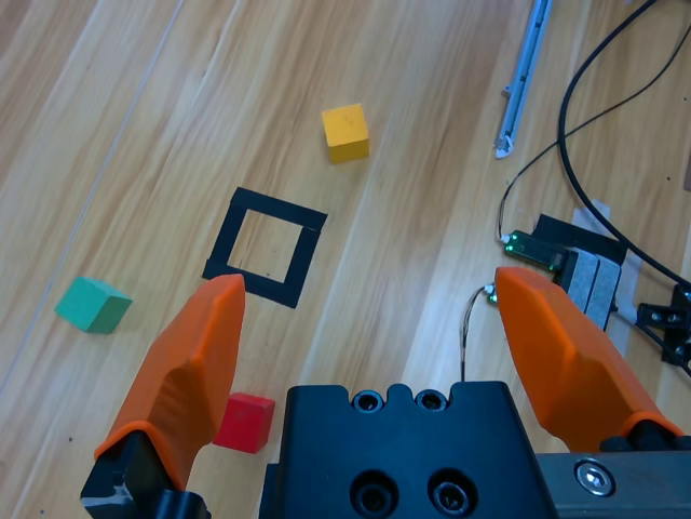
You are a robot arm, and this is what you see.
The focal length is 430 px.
What's the z-distance of the surface at [39, 132] from the camera? I need it in centimeters. Leave out the unit.
Answer:
48
Give me the depth of the surface at [87, 413]. I need it in centimeters. Leave out the unit.
Answer:
41
What depth would a depth sensor at the camera report for the surface at [438, 284]? I need it in centimeters. Leave out the unit.
Answer:
42
Need to know the nearer one: the surface at [32, 45] or the surface at [673, 346].
Answer:
surface at [673, 346]
What is the distance between the camera and the surface at [385, 136]? I need it in centimeters. Leave out the unit.
Answer:
45
please estimate depth for the surface at [351, 303]
I need it in centimeters. Leave out the unit.
Answer:
42
For the log: distance between the surface at [351, 303] and the surface at [39, 132]? I need it in centimeters. Leave out the unit.
Answer:
41
